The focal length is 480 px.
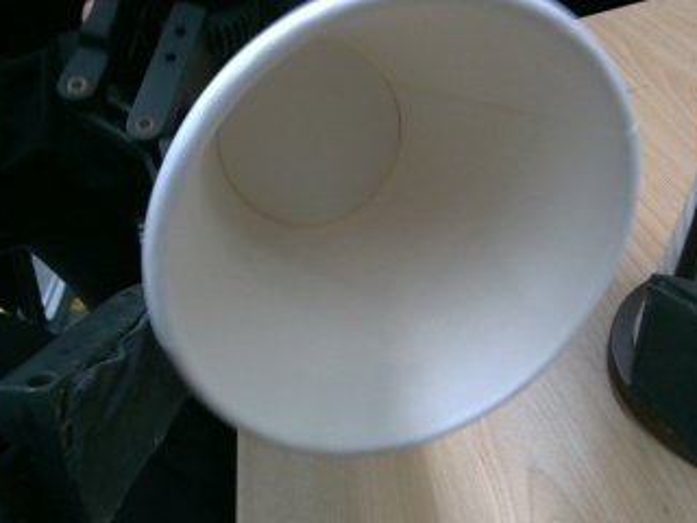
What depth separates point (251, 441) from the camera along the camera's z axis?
23.3 cm

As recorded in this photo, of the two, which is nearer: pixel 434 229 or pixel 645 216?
pixel 434 229

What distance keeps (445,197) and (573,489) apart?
0.14m

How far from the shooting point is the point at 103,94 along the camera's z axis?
0.445 ft

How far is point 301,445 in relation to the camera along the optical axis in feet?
0.30

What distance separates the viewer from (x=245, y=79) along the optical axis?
62mm

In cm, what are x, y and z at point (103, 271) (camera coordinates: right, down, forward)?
(-22.9, 0.9, 45.3)

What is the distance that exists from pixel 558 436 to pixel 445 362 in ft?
0.42

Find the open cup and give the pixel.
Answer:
(388, 251)

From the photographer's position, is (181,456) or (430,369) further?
(181,456)

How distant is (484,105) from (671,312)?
0.06m

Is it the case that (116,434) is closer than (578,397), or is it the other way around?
(116,434)

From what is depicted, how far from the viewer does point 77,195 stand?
371mm

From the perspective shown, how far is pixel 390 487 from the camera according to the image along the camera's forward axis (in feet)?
0.67

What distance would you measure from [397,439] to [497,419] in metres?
0.14

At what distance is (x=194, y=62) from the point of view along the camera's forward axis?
140 mm

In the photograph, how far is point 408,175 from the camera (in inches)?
5.38

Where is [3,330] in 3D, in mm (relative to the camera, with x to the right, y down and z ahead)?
(-208, 42, 294)
